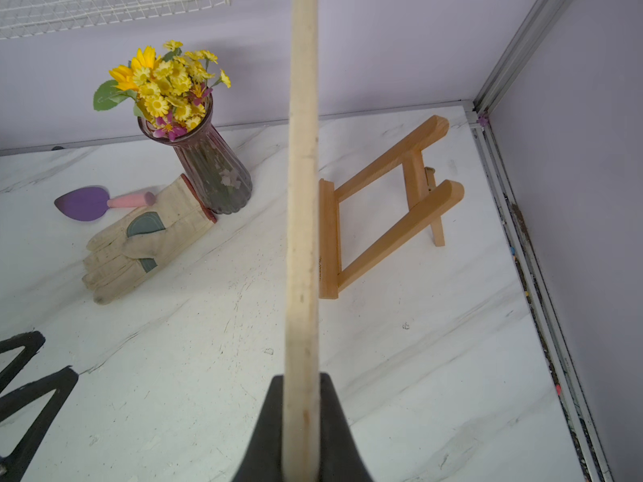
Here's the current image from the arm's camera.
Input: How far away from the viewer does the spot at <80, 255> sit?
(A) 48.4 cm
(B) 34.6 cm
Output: (A) 48.4 cm
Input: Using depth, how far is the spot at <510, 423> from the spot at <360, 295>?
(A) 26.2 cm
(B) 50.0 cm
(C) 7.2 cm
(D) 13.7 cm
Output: (A) 26.2 cm
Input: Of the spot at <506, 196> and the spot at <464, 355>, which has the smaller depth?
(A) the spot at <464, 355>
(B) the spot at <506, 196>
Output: (A) the spot at <464, 355>
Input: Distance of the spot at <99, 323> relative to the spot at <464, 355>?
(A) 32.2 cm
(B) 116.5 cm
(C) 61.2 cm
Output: (C) 61.2 cm
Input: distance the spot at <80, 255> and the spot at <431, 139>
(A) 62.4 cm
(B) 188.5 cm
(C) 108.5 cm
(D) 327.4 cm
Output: (A) 62.4 cm
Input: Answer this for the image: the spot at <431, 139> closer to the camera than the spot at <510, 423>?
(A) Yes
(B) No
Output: (A) Yes
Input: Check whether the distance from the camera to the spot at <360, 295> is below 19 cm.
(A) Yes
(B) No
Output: (B) No
